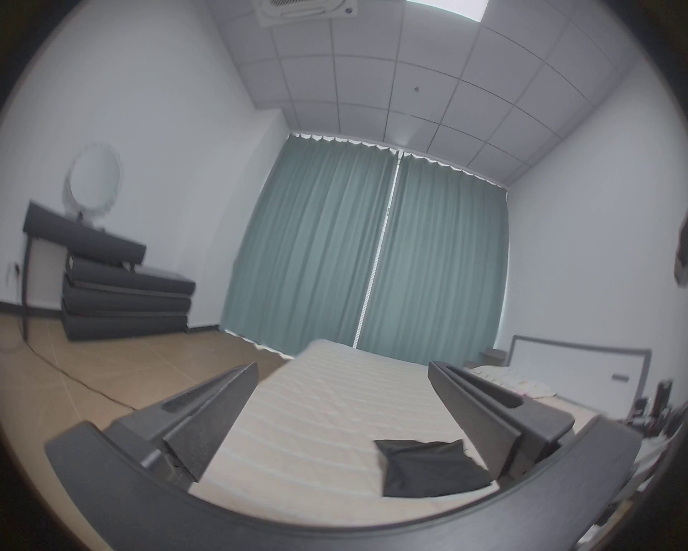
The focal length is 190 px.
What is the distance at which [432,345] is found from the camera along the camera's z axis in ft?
6.07

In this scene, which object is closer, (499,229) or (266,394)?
(266,394)

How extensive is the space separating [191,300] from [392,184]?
102.40 inches

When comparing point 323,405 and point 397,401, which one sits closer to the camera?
point 323,405

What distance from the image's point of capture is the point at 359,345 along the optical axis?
1.90 metres

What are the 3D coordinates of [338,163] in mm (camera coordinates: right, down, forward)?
(-64, -1454, 2206)

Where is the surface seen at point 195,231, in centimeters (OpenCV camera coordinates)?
(-161.7, -47.7, 167.6)

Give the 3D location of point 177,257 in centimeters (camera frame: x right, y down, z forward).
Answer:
(-181.8, -19.6, 162.1)

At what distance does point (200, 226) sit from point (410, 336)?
8.367 feet

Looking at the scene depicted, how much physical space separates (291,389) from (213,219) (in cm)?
189.0

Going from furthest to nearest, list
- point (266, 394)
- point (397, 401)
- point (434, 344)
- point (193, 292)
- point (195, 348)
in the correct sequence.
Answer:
point (434, 344)
point (193, 292)
point (195, 348)
point (397, 401)
point (266, 394)

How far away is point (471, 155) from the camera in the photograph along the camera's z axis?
71.32 inches

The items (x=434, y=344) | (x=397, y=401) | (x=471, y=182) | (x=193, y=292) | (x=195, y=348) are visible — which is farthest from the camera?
(x=471, y=182)

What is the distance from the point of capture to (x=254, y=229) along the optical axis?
2.16 meters

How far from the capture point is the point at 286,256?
2093 millimetres

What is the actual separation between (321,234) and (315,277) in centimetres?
49.2

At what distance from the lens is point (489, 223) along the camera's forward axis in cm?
197.1

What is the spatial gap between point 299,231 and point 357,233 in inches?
26.81

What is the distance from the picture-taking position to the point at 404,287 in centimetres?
194.3

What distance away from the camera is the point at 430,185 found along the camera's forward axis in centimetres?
209.0

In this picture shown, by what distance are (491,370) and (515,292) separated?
3.229 feet

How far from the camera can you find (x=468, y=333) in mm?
1836

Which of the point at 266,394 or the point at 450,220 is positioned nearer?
the point at 266,394
